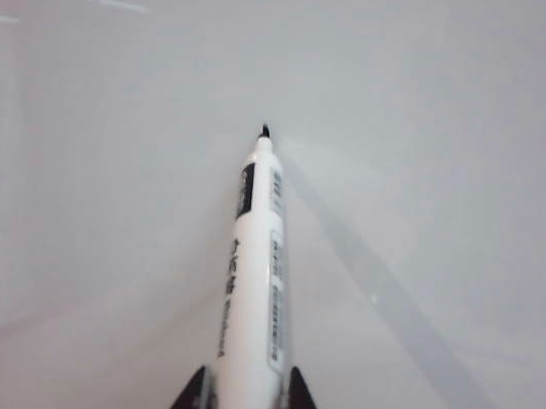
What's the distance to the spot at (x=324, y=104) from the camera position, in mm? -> 178 mm
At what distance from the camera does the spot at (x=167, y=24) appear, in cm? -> 19.8 cm
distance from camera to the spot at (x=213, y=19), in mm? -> 191 mm
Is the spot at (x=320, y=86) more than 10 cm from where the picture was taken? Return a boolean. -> True
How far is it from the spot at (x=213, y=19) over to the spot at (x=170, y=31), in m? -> 0.020 m
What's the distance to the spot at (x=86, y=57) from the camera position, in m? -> 0.207 m
